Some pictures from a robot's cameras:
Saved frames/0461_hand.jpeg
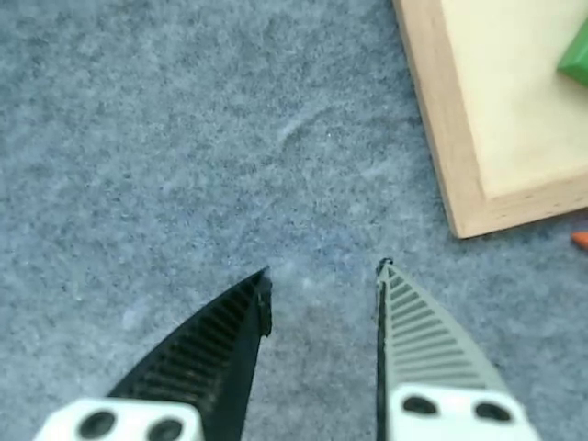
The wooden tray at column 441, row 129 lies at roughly one hundred thirteen millimetres from the camera.
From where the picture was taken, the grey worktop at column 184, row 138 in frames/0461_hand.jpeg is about one hundred twenty-eight millimetres away.
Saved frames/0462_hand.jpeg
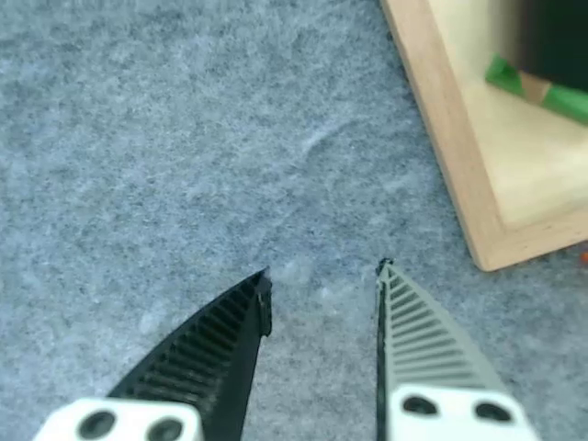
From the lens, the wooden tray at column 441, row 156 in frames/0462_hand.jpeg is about one hundred eighteen millimetres away.
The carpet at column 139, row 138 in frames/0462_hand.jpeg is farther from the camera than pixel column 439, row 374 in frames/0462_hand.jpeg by fifty millimetres.
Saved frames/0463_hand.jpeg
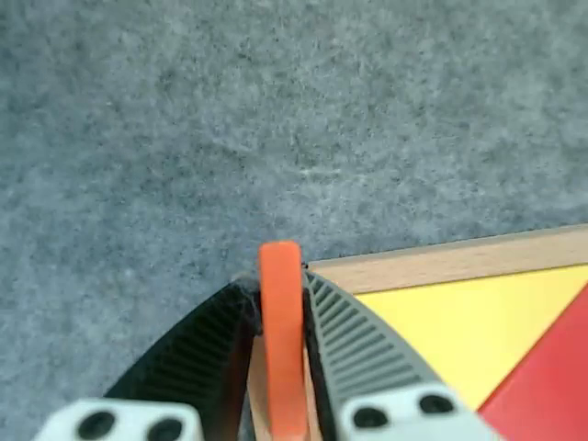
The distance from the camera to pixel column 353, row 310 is one hundred six millimetres.
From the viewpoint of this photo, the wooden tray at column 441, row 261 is one hundred twenty-one millimetres away.
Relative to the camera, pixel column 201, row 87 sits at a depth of one hundred twenty-one millimetres.
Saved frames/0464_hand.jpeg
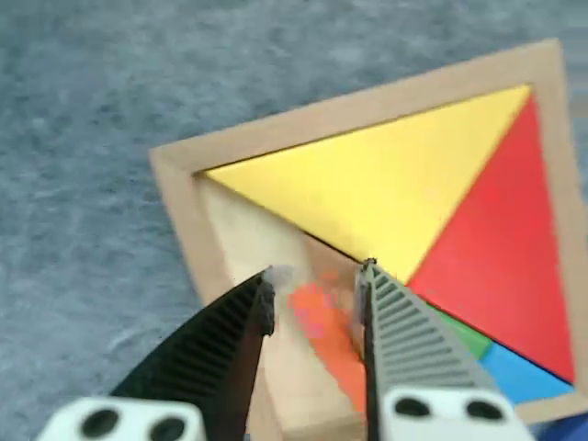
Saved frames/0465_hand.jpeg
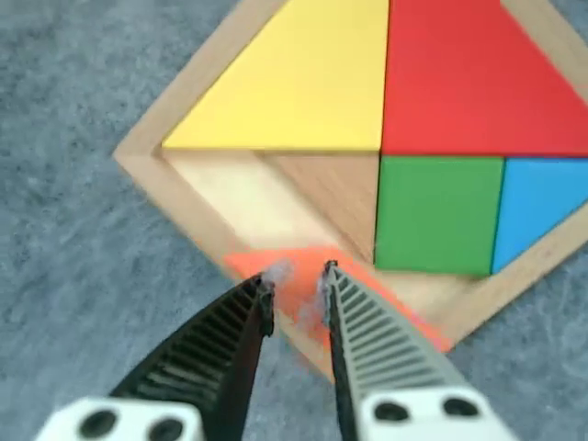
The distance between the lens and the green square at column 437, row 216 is one hundred twenty-three millimetres.
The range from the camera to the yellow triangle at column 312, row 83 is one hundred eighteen millimetres.
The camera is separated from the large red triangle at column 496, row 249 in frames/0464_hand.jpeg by one hundred twenty-seven millimetres.
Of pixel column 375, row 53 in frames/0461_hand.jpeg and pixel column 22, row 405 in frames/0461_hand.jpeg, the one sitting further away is pixel column 22, row 405 in frames/0461_hand.jpeg.
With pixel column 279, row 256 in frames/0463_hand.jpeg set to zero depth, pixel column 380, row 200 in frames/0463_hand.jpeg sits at twenty-one millimetres.
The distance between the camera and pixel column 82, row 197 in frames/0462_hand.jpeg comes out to one hundred thirty-eight millimetres.
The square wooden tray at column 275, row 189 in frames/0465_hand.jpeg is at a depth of one hundred twenty-nine millimetres.
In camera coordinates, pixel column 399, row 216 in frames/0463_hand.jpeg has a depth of one hundred twenty-eight millimetres.
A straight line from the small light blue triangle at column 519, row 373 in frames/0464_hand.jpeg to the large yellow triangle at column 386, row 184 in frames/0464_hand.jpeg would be seventy-eight millimetres long.
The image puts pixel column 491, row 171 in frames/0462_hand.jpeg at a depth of one hundred twenty millimetres.
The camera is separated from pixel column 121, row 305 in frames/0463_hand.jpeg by one hundred twenty-nine millimetres.
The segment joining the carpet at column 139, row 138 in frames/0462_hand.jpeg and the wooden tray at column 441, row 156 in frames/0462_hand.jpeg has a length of ninety-two millimetres.
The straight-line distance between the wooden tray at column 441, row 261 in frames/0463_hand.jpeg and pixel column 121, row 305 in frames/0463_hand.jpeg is ninety-eight millimetres.
